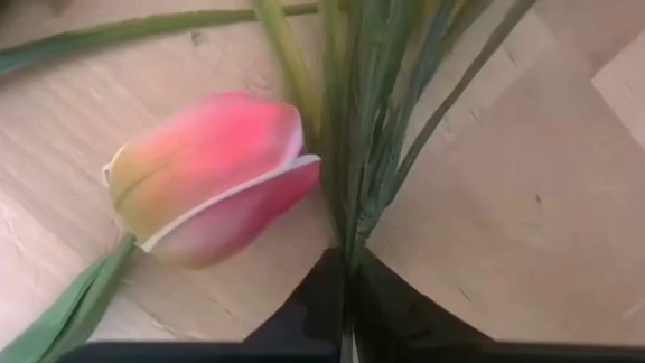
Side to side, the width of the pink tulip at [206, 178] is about 3.8 cm.
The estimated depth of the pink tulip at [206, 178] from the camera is 6.7 cm.
